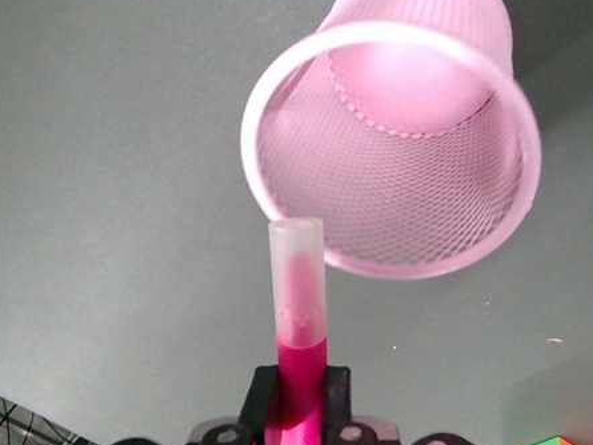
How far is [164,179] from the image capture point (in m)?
0.317

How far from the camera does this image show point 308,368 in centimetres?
14.9

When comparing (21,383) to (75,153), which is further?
(21,383)

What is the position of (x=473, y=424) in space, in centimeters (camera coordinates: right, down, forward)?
(13.8, 15.7, 38.9)

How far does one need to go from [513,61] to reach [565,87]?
0.084 feet

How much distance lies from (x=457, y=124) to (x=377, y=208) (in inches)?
2.55

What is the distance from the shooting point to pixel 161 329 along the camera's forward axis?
0.425 m

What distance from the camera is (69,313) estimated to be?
0.448m

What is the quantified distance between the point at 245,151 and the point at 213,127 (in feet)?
0.415

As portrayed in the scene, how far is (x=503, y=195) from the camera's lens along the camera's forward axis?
15.9 cm

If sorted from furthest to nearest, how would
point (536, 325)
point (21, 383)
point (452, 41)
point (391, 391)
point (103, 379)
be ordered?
1. point (21, 383)
2. point (103, 379)
3. point (391, 391)
4. point (536, 325)
5. point (452, 41)

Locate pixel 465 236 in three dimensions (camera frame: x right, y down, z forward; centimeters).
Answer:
(5.7, 0.5, 17.1)

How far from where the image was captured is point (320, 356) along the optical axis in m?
0.151

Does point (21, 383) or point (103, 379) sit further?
point (21, 383)

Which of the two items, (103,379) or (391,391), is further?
(103,379)

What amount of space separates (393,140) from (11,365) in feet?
1.604

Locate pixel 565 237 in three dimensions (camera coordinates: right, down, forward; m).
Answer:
(0.142, 0.008, 0.261)

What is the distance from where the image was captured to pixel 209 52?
255mm

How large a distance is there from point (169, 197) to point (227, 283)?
0.075 metres

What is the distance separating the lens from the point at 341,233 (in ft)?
0.625

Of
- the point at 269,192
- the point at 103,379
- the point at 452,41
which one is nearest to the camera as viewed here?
the point at 452,41

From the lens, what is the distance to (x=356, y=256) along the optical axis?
185 millimetres

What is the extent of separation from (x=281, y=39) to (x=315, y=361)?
155mm
